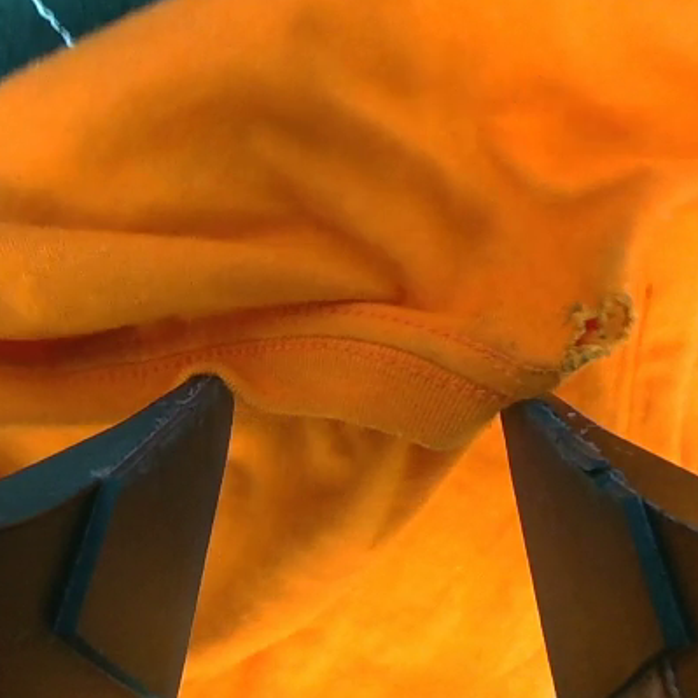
[request] How far away along the pointing direction is the orange cloth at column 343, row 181 from the gripper fingertips? Answer in a sentence.
[reply] Depth-wise, along the approach, the orange cloth lies in front of the fingers by 2.0cm.
